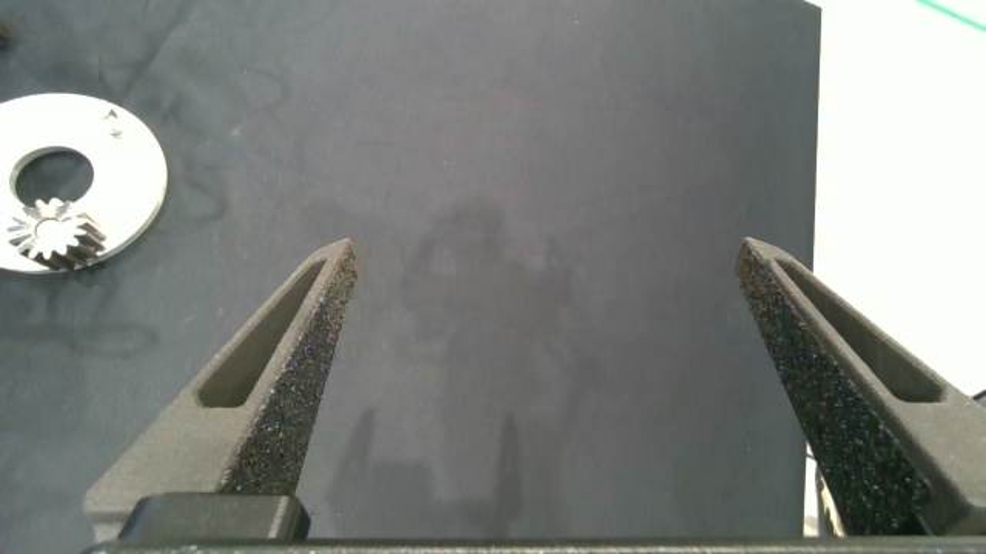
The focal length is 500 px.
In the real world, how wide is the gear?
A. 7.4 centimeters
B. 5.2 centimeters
B. 5.2 centimeters
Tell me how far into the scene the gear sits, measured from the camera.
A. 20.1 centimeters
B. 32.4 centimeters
B. 32.4 centimeters
